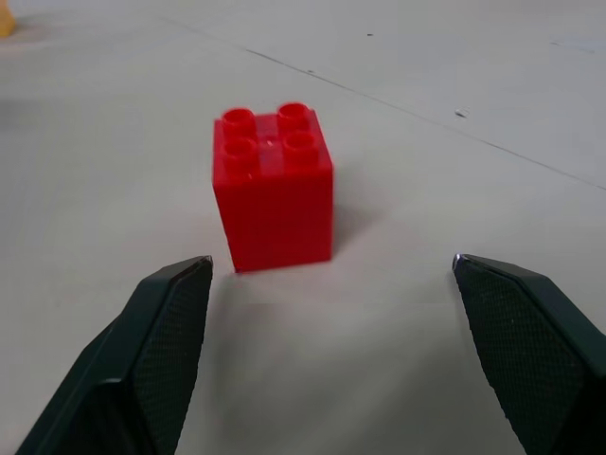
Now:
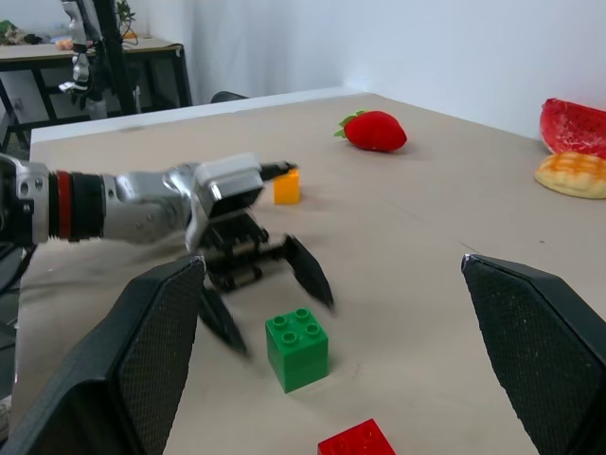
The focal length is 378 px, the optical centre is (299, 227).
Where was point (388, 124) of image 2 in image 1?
out of view
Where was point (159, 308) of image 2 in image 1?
on the gripper
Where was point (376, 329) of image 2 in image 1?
[44, 195]
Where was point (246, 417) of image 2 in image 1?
out of view
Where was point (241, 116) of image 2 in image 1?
out of view
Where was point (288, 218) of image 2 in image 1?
out of view
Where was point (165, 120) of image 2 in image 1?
out of view
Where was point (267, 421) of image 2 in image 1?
out of view
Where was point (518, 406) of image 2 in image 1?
on the gripper
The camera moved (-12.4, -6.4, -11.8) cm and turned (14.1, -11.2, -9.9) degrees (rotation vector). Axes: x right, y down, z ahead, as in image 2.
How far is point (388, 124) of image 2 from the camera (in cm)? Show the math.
Same point in image 1: out of view, so can't triangulate
Depth ≈ 57.3 cm
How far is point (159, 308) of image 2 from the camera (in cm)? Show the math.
Same point in image 1: it moves with the camera, so can't triangulate
Depth ≈ 6.9 cm
